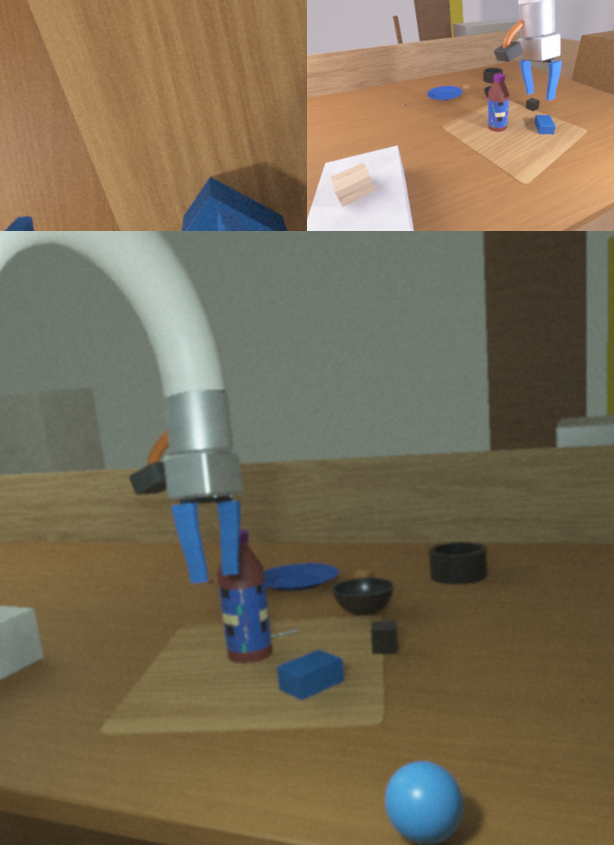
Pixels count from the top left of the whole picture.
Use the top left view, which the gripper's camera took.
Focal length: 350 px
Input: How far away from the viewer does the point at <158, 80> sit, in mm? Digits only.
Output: 239
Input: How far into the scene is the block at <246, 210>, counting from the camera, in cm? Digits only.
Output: 23.4
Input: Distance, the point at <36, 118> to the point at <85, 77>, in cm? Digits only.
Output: 5.4
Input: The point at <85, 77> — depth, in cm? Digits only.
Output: 24.7
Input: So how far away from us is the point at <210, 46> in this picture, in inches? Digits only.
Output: 9.0
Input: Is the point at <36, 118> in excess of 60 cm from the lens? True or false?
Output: false
